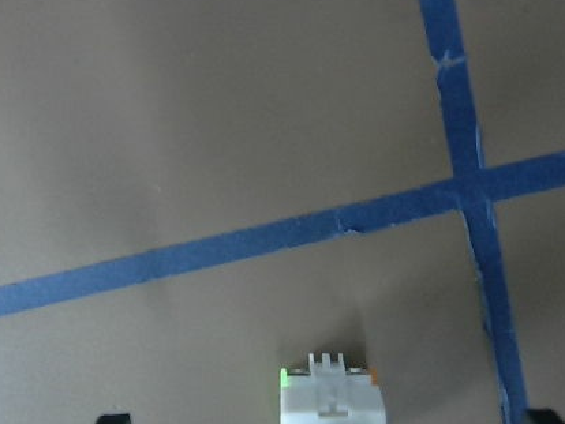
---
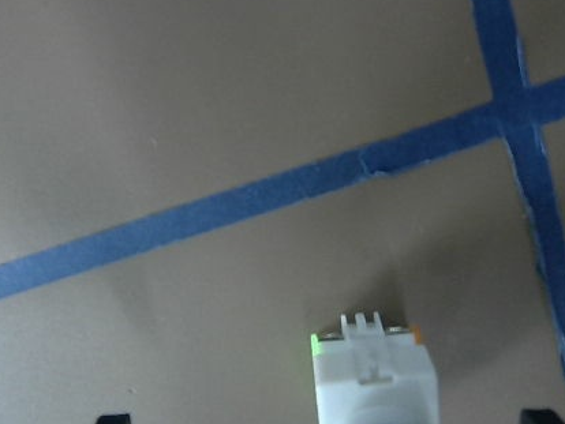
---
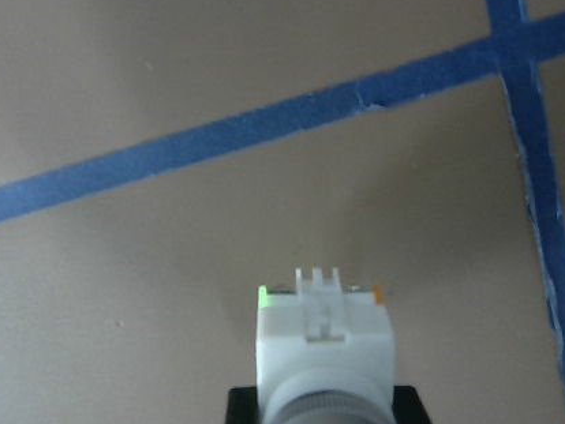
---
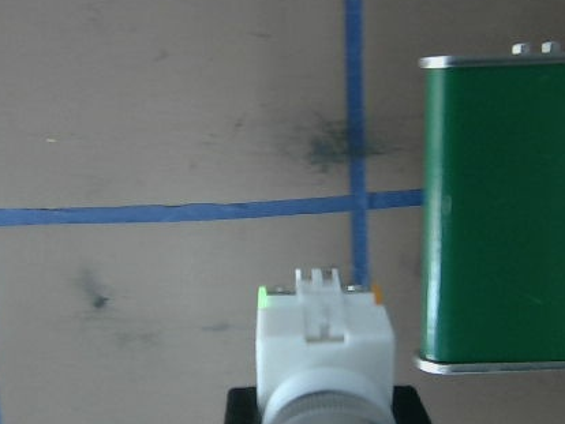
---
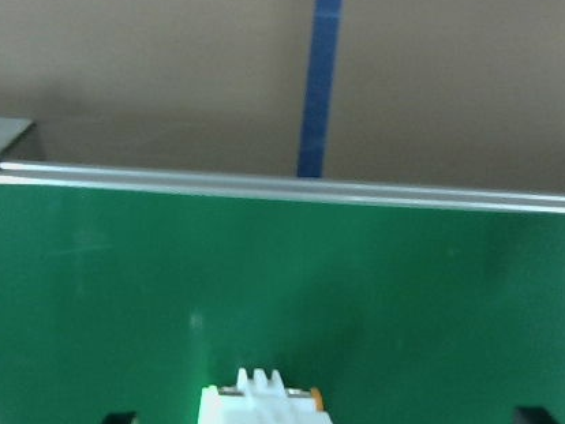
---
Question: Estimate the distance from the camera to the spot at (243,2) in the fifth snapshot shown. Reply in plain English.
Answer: The spot at (243,2) in the fifth snapshot shown sits about 22.5 centimeters away.

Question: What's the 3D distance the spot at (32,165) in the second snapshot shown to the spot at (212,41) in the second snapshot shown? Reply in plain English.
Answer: Around 6.1 centimeters.

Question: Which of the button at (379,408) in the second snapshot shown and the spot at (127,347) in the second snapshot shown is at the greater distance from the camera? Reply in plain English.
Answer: The spot at (127,347) in the second snapshot shown is deeper.

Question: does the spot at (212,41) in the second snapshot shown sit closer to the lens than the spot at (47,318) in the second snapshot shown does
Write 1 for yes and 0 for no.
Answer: 1

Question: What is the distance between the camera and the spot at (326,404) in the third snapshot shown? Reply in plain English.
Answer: Depth: 12.8 centimeters.

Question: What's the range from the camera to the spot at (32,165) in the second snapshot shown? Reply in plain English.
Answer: About 17.4 centimeters from the camera.

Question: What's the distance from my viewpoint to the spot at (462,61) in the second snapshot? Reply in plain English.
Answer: The spot at (462,61) in the second snapshot sits about 16.5 centimeters away.

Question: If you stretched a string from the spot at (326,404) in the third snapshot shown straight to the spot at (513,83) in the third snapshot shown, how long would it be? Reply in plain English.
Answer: Looks like 10.1 centimeters.

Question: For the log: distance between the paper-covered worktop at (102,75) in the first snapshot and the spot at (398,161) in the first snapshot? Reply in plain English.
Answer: Best guess: 9.4 centimeters.

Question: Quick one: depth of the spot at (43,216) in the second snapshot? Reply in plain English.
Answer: 17.8 centimeters, roughly.

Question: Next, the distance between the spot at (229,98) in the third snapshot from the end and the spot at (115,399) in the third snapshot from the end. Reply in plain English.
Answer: Around 10.5 centimeters.

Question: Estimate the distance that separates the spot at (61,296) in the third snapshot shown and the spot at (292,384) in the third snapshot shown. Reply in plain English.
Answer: About 9.1 centimeters apart.

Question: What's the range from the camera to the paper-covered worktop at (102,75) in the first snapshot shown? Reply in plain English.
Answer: It's 18.8 centimeters away.

